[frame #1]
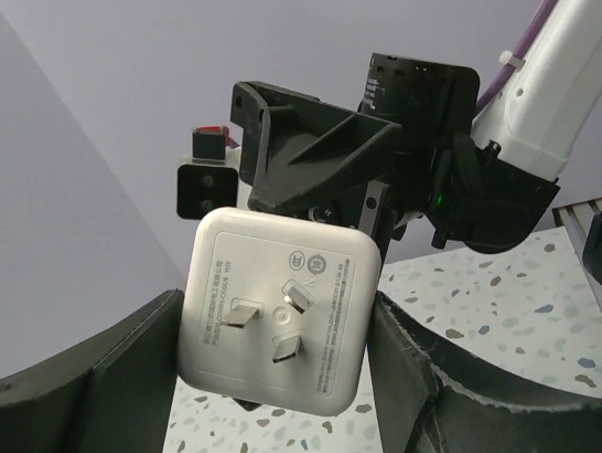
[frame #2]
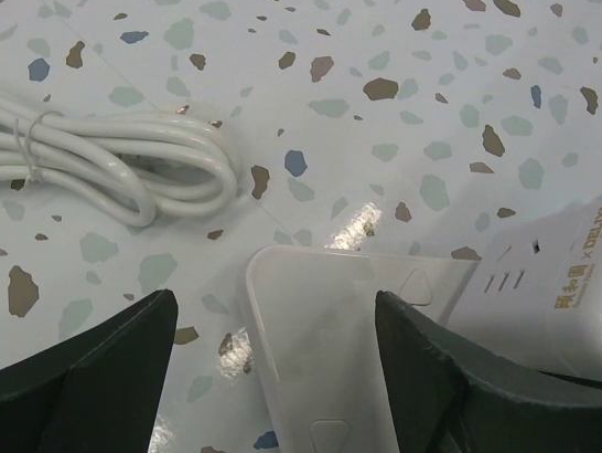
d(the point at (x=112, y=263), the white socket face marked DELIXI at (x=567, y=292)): 18.9 cm
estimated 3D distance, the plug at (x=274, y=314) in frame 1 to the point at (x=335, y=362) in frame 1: 2.2 cm
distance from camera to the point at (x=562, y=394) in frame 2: 6.4 cm
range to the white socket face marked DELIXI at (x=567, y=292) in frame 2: 11.5 cm
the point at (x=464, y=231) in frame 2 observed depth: 22.7 cm
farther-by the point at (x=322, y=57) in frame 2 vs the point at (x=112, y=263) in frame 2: 5.0 cm
